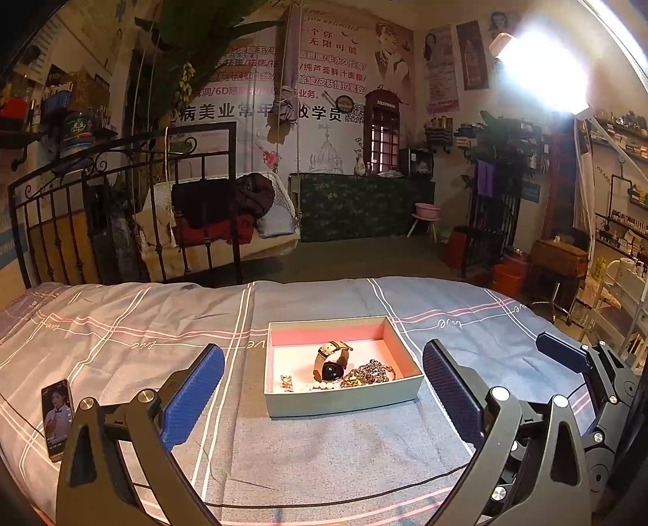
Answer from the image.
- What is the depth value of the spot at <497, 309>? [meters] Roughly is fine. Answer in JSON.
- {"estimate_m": 0.5}
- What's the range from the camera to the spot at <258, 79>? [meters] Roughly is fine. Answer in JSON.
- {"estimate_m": 2.1}
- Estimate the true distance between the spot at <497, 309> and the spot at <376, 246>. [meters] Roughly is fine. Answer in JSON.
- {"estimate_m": 2.2}
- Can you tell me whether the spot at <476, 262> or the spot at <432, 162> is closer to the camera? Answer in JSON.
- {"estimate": "spot at <476, 262>"}
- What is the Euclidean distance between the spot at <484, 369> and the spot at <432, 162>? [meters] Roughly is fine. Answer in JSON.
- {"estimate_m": 3.5}
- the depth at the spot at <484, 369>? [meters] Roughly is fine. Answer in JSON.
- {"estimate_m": 0.3}
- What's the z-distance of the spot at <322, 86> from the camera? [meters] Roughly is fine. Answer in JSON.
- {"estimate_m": 2.4}
